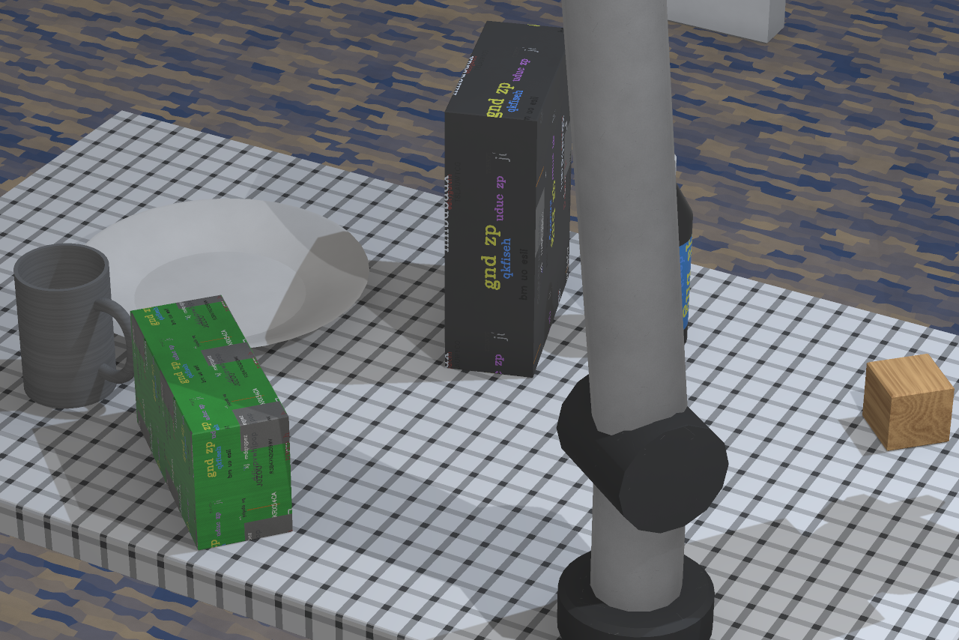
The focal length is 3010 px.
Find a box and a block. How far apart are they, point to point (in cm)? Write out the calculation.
Box: at (212, 422), depth ≈ 197.9 cm
Block: at (908, 402), depth ≈ 210.3 cm
Offset across the image ≈ 47.6 cm
Depth offset = 210.3 - 197.9 = 12.4 cm
Straight-line distance = sqrt(offset across the image^2 + depth offset^2) = sqrt(47.6^2 + 12.4^2) = 49.2 cm
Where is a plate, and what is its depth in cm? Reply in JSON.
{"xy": [239, 261], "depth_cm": 233.6}
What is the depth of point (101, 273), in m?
2.133
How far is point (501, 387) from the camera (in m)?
2.190
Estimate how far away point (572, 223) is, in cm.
379.8
